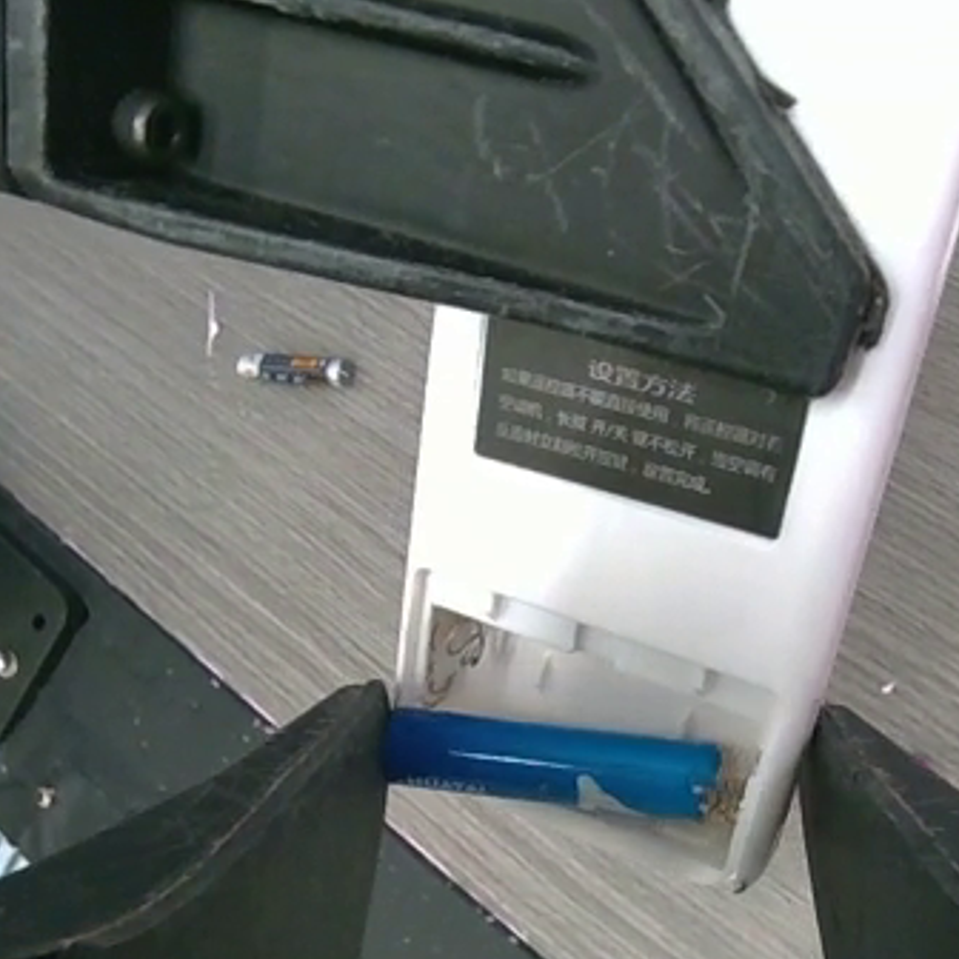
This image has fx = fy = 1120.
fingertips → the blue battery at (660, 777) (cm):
1.8
